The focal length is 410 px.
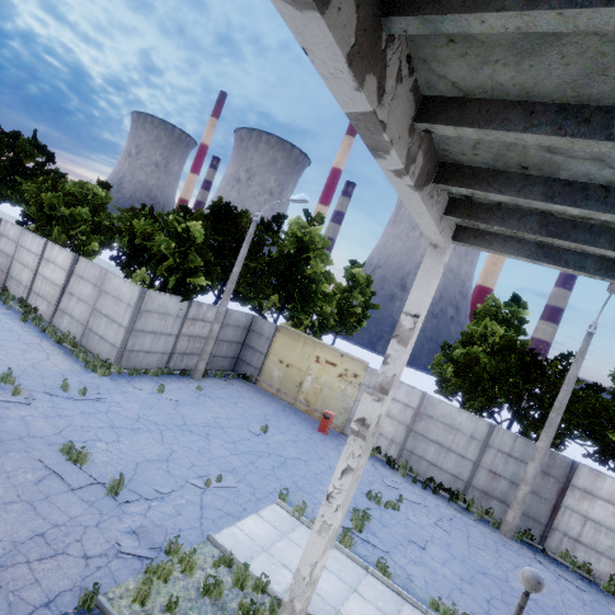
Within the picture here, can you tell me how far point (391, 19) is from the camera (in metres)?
2.94

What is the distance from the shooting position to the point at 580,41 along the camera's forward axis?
2.94m

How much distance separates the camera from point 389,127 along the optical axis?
369cm

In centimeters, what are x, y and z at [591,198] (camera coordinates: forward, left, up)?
(448, -293, 114)

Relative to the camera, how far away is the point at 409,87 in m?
3.76

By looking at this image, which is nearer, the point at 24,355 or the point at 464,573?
the point at 464,573

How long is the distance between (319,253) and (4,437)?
71.6 ft

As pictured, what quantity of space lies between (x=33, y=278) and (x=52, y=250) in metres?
1.95

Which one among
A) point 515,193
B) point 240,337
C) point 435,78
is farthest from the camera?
point 240,337

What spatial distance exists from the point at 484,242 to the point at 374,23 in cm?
464

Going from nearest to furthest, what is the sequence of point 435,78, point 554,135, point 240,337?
point 554,135 → point 435,78 → point 240,337

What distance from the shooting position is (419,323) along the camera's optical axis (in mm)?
7261

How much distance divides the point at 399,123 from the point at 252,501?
10.8 m

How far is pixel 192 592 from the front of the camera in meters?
7.61

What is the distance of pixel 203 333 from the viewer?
21173 millimetres

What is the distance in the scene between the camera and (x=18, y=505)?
306 inches

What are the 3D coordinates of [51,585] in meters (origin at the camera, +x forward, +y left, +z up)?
(6.50, 4.27, -4.61)

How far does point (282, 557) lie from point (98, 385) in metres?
9.36

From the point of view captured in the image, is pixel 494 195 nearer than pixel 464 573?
Yes

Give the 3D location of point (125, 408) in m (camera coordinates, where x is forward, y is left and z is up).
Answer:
(13.87, 6.45, -3.54)

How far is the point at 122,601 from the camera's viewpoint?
6.79 meters

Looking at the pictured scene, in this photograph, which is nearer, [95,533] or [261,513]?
[95,533]

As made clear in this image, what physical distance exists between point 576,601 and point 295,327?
2309 centimetres
